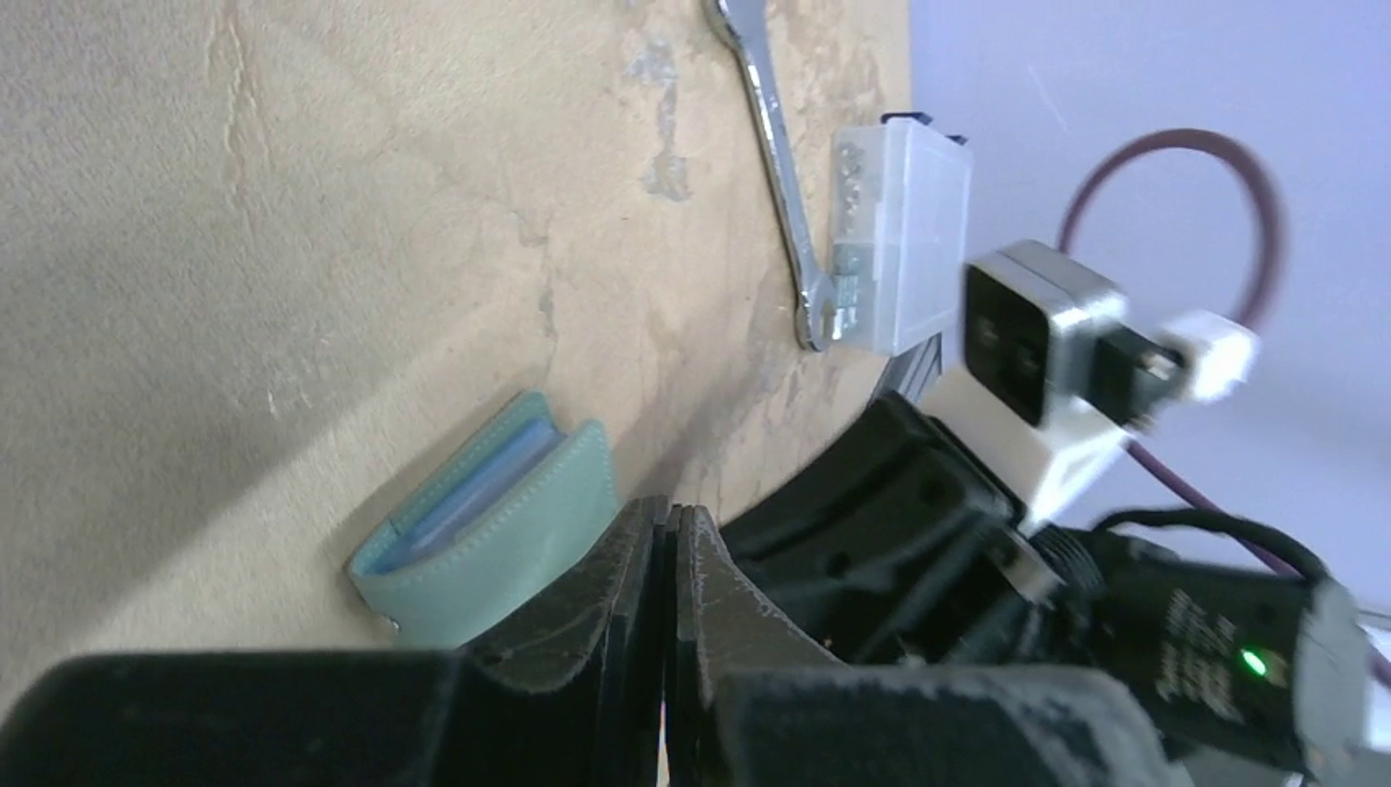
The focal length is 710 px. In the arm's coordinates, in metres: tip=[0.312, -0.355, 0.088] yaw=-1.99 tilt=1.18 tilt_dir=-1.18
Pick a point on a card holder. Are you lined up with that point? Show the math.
Card holder: at (446, 594)
Where the gripper would land, going straight down: (434, 472)
Gap right in the picture ≈ -0.010 m
Gap up in the picture ≈ -0.026 m
Picture right, in the arm's axes = (cos(yaw), sin(yaw)) = (cos(-1.99), sin(-1.99)) = (-0.407, -0.913)
Picture up, in the arm's axes = (-sin(yaw), cos(yaw)) = (0.913, -0.407)
Move = gap right · picture right + gap up · picture up = -0.010 · (-0.407, -0.913) + (-0.026) · (0.913, -0.407) = (-0.020, 0.020) m
Goal = tip + move = (0.312, -0.355) + (-0.020, 0.020) = (0.292, -0.335) m
Distance to move = √((-0.020)² + 0.020²) = 0.028 m
Lined up (within 0.02 m)? 0.028 ≥ 0.02, so no
